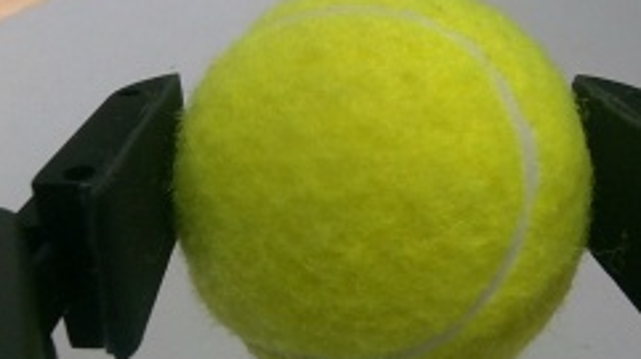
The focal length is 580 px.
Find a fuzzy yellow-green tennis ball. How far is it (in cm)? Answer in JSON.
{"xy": [384, 187], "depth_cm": 7.9}
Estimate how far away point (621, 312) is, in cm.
24.7
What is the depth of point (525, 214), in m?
0.082
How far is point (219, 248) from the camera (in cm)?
8.9
